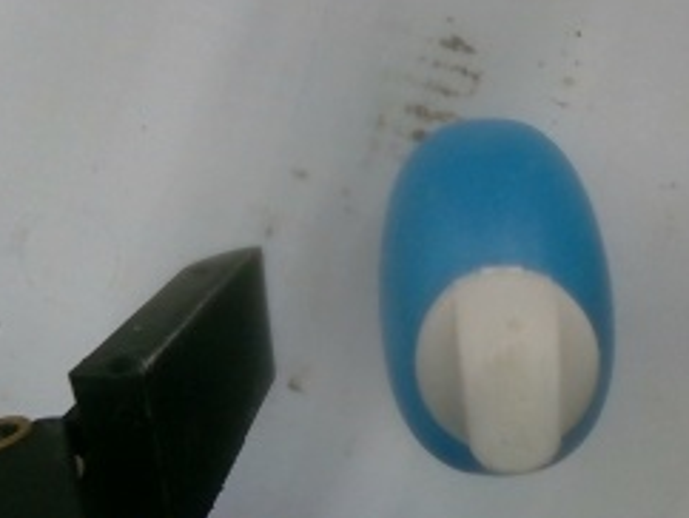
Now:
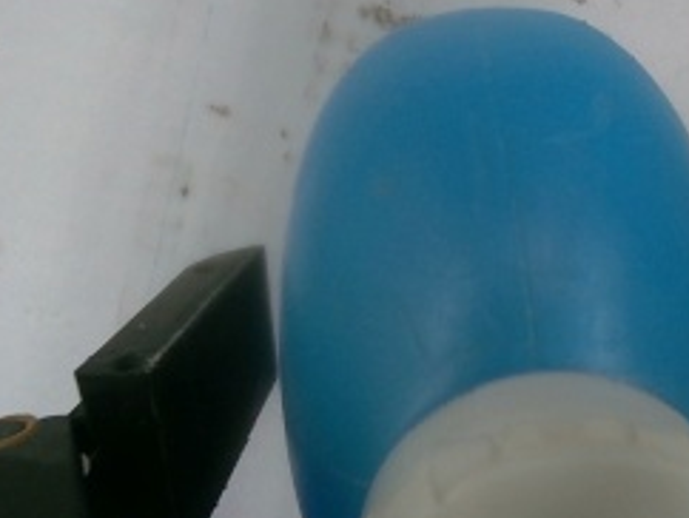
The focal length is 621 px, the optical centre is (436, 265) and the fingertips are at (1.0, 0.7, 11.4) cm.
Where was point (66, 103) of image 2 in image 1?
[190, 166]
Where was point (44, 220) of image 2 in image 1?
[163, 250]
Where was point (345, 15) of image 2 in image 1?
[395, 111]
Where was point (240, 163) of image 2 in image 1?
[311, 212]
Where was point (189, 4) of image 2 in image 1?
[284, 100]
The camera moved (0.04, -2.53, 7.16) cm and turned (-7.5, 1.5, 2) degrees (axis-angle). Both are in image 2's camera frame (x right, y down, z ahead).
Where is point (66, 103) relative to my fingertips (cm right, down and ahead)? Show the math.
Match in image 1: (190, 166)
Lens distortion: small
With the camera's turn undone = (190, 166) rotated by (7.5, -1.5, -2) degrees = (158, 88)
Shift in x = 158 - 66 = 92 px
Pixels from centre = 158 - 436 = -278 px
Depth = (focal length * move right - pixels from centre * move ahead) / shift = (621 * 0.04 - (-278) * 7.16) / 92 = (24.84 - (-1990.48)) / 92 = 2015.32 / 92 = 21.9 cm
Right of the camera = (x - centre x) * depth / focal length = (66 - 436) * 21.9 / 621 = -13.0 cm
Down from the camera = (y - centre y) * depth / focal length = (103 - 265) * 21.9 / 621 = -5.7 cm
Offset = (right, down, depth) - fingertips = (-13.0, -5.7, 21.9) - (1.0, 0.7, 11.4) = (-14.0, -6.4, 10.5) cm
Would closing now pinch that exact spot? no
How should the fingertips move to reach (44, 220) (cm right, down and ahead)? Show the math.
Match in image 1: (163, 250)
Lens distortion: small
With the camera's turn undone = (163, 250) rotated by (7.5, -1.5, -2) degrees = (138, 177)
Shift in x = 138 - 44 = 94 px
Pixels from centre = 138 - 436 = -298 px
Depth = (focal length * move right - pixels from centre * move ahead) / shift = (621 * 0.04 - (-298) * 7.16) / 94 = (24.84 - (-2133.68)) / 94 = 2158.52 / 94 = 23.0 cm
Right of the camera ~ -14.7 cm
Down from the camera ~ -1.7 cm
Offset = (right, down, depth) - fingertips = (-14.7, -1.7, 23.0) - (1.0, 0.7, 11.4) = (-15.7, -2.4, 11.6) cm
Would closing now pinch that exact spot? no
